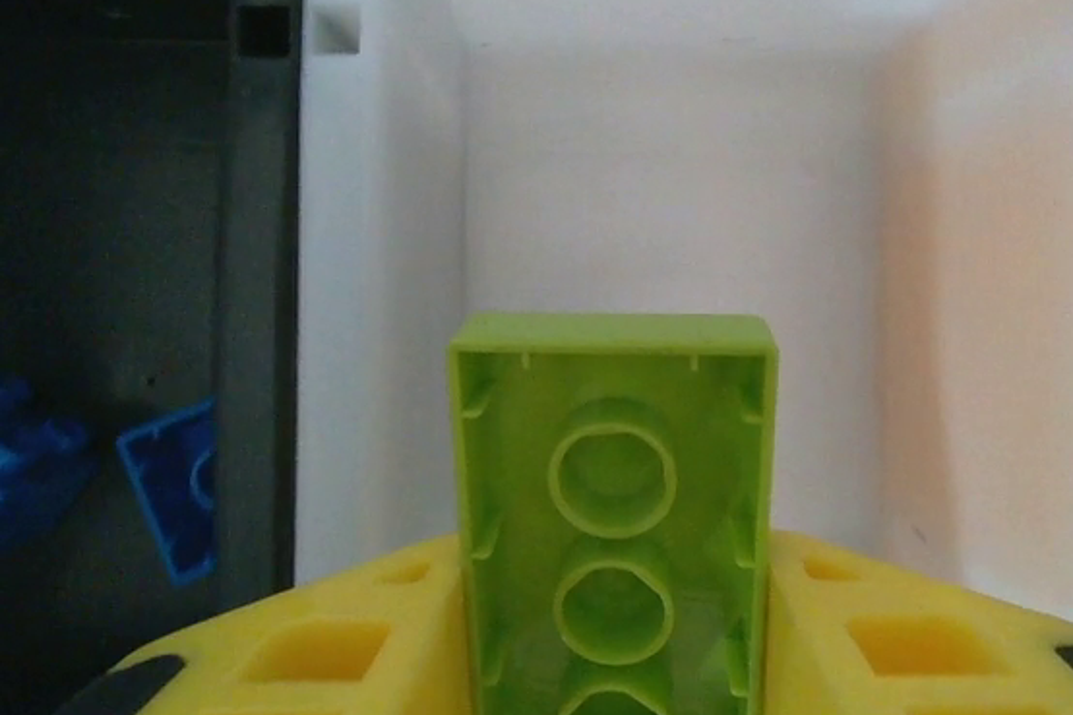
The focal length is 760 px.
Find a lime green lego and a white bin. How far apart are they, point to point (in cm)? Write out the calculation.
Lime green lego: at (613, 433), depth ~ 7.4 cm
White bin: at (777, 68), depth ~ 18.2 cm
Offset across the image ~ 7.7 cm
Depth offset = 18.2 - 7.4 = 10.8 cm
Straight-line distance = sqrt(offset across the image**2 + depth offset**2) = sqrt(7.7**2 + 10.8**2) = 13.3 cm
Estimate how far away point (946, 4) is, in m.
0.15
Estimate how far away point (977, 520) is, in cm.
14.3
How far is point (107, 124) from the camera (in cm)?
17.4
